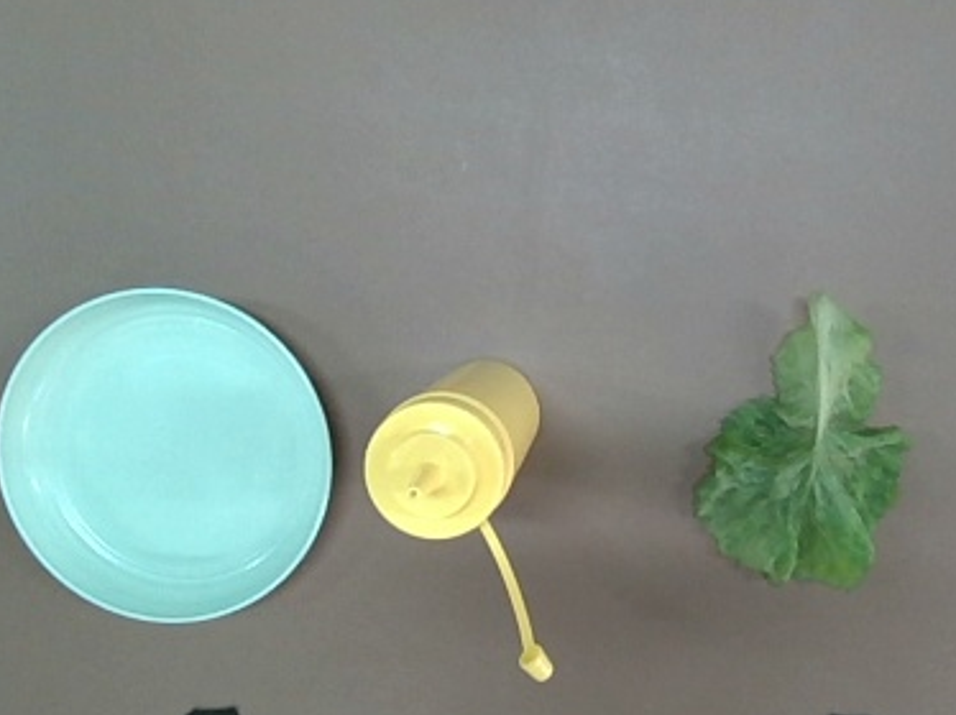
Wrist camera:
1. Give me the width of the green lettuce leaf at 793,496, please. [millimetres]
It's about 106 millimetres across.
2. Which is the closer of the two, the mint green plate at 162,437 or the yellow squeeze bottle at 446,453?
Should be the yellow squeeze bottle.
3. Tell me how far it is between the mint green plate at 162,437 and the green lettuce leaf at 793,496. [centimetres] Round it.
Just about 38 centimetres.
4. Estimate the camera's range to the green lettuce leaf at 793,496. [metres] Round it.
Estimated at 0.58 metres.
